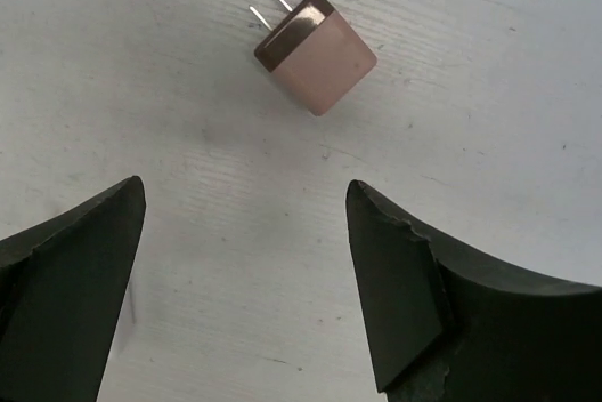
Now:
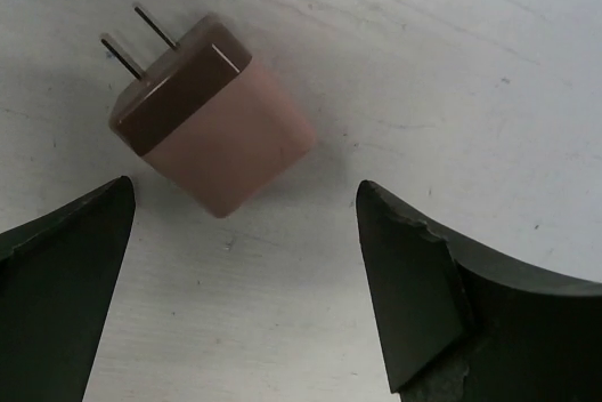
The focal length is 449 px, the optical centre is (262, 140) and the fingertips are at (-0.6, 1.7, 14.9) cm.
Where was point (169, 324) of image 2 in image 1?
[283, 224]
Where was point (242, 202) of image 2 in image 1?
[333, 103]
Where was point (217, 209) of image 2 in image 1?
[315, 110]
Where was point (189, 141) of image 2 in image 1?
[296, 63]
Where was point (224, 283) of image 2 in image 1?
[321, 191]
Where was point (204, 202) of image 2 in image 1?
[307, 105]
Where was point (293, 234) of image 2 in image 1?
[371, 150]
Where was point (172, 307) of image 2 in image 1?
[285, 208]
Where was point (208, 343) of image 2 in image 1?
[311, 243]
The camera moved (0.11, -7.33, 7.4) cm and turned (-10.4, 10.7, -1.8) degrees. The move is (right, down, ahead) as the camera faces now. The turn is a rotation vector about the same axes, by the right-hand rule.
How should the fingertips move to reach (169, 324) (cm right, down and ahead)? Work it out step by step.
In image 1: (283, 224)
Lens distortion: small
With the camera's turn undone = (283, 224) rotated by (10.4, -10.7, 1.8) degrees = (198, 141)
Shift in y = 141 - 324 = -183 px
Pixels from centre = 141 - 140 = 1 px
Depth = (focal length * move down - pixels from centre * move ahead) / shift = (449 * (-7.33) - 1 * 7.4) / (-183) = (-3291.17 - 7.4) / (-183) = -3298.57 / (-183) = 18.0 cm
Right of the camera = (x - centre x) * depth / focal length = (169 - 262) * 18.0 / 449 = -3.7 cm
Down from the camera = (y - centre y) * depth / focal length = (324 - 140) * 18.0 / 449 = 7.4 cm
Offset = (right, down, depth) - fingertips = (-3.7, 7.4, 18.0) - (-0.6, 1.7, 14.9) = (-3.1, 5.7, 3.1) cm
Between the fingers? no
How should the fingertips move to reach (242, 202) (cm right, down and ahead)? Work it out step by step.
In image 1: (333, 103)
Lens distortion: small
With the camera's turn undone = (333, 103) rotated by (10.4, -10.7, 1.8) degrees = (252, 21)
Shift in y = 21 - 202 = -181 px
Pixels from centre = 21 - 140 = -119 px
Depth = (focal length * move down - pixels from centre * move ahead) / shift = (449 * (-7.33) - (-119) * 7.4) / (-181) = (-3291.17 - (-880.6)) / (-181) = -2410.57 / (-181) = 13.3 cm
Right of the camera = (x - centre x) * depth / focal length = (242 - 262) * 13.3 / 449 = -0.6 cm
Down from the camera = (y - centre y) * depth / focal length = (202 - 140) * 13.3 / 449 = 1.8 cm
Offset = (right, down, depth) - fingertips = (-0.6, 1.8, 13.3) - (-0.6, 1.7, 14.9) = (0.0, 0.1, -1.6) cm
Between the fingers? maybe
